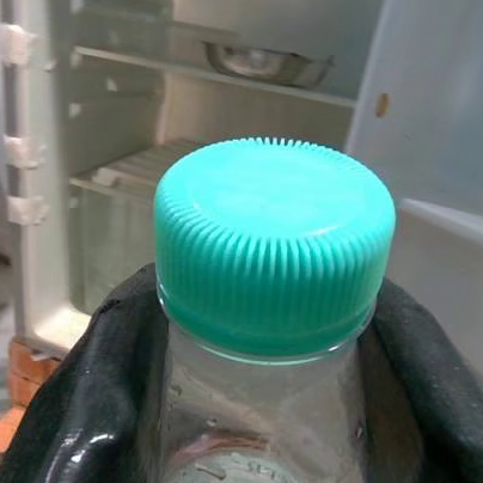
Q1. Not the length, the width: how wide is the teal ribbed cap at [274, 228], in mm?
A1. The teal ribbed cap at [274, 228]: about 32 millimetres.

